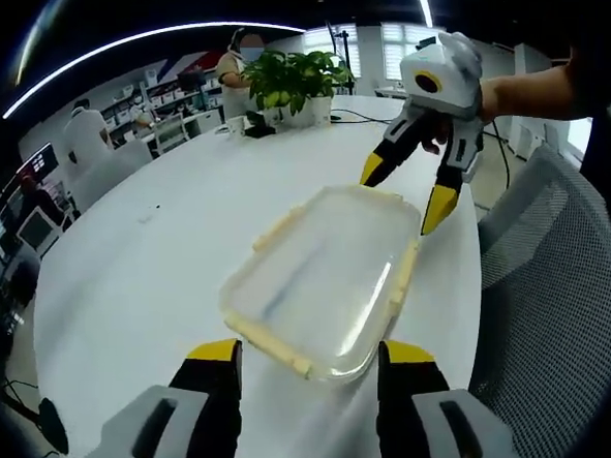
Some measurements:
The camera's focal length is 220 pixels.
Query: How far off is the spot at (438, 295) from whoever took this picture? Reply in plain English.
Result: Estimated at 18.9 centimetres.
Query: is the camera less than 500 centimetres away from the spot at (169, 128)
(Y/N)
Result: Y
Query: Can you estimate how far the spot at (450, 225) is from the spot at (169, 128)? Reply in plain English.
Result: Around 324.9 centimetres.
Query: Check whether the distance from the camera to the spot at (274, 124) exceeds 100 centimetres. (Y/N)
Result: N
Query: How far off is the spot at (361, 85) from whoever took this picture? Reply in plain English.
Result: Looks like 425.1 centimetres.
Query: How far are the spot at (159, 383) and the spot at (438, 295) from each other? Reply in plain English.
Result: ~29.8 centimetres
